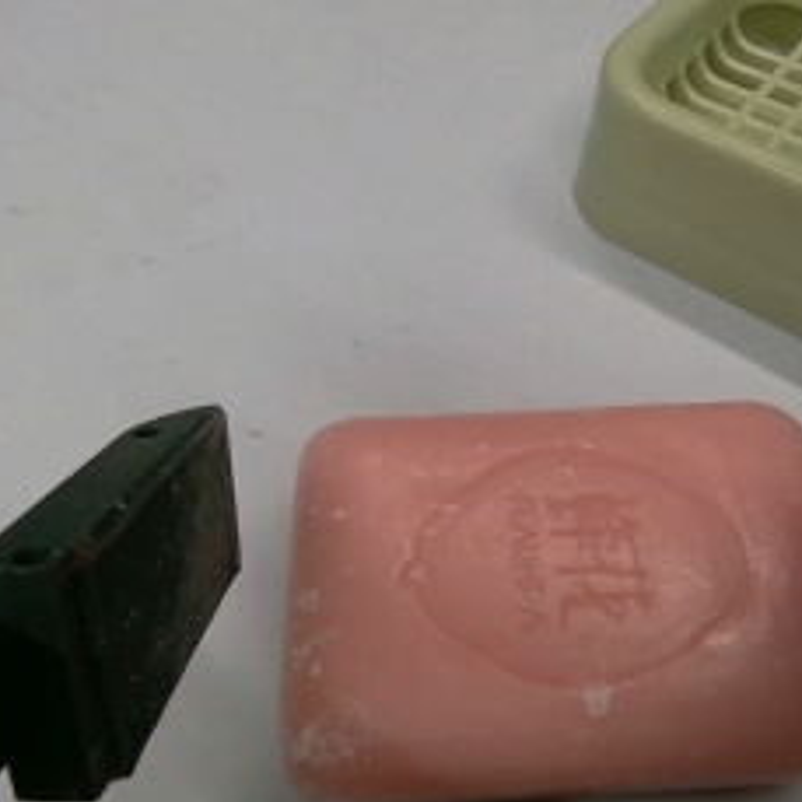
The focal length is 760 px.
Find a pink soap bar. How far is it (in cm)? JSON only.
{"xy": [576, 628], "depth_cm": 9.5}
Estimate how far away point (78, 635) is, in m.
0.065
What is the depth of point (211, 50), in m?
0.208
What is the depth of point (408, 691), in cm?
9.1
